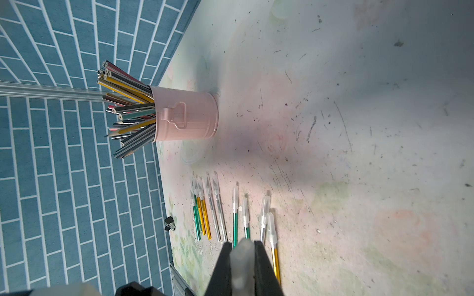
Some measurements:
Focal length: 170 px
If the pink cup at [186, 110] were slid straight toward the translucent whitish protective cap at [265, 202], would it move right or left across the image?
right
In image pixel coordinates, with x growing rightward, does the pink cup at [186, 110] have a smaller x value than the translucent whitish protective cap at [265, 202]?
yes
